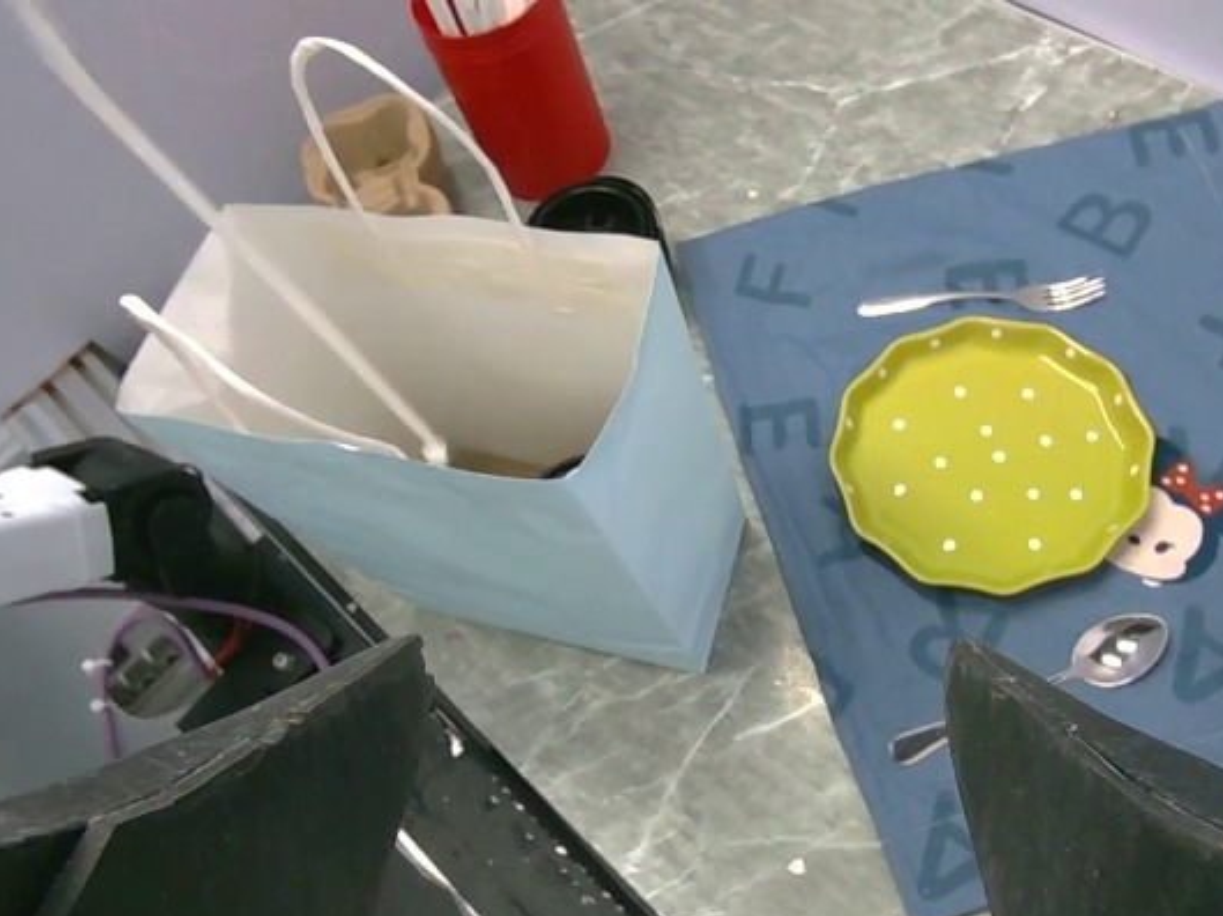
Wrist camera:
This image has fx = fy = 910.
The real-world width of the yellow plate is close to 193 millimeters.
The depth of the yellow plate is 584 millimeters.
